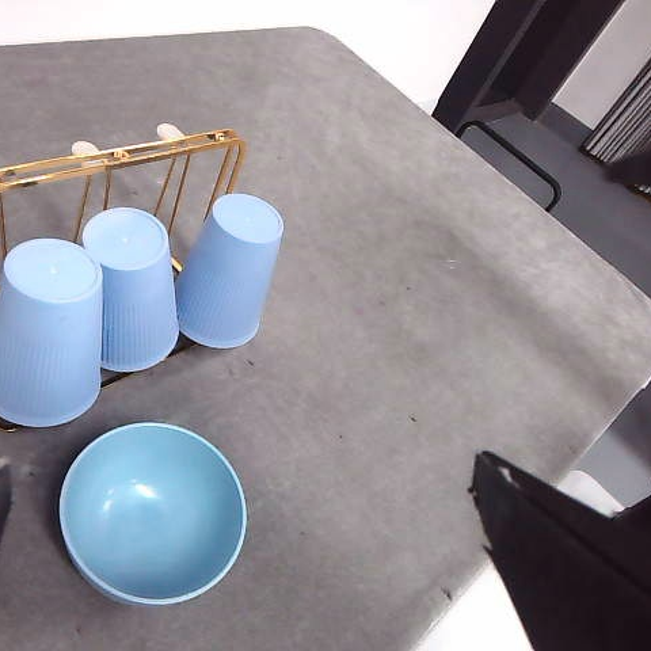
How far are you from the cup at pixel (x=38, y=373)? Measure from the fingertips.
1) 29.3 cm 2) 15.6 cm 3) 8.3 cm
1
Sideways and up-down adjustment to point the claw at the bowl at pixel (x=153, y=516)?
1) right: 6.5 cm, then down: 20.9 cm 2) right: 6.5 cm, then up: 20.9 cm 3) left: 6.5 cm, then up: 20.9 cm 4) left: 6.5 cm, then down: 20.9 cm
4
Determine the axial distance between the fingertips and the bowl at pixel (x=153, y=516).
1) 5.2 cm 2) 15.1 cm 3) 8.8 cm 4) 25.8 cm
4
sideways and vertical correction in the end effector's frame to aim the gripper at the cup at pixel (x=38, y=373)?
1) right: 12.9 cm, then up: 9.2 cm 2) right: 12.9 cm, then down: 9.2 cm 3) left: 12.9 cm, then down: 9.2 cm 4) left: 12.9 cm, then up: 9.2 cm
3
